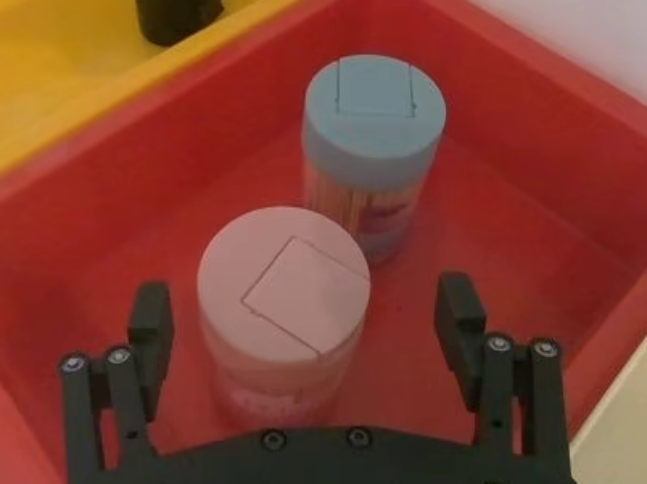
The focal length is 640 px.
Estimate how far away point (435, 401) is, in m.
0.243
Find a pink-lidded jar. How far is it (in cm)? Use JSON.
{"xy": [282, 311], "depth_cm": 17.3}
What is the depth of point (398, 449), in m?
0.110
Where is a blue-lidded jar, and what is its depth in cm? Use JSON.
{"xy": [374, 150], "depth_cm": 21.0}
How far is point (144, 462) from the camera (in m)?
0.110
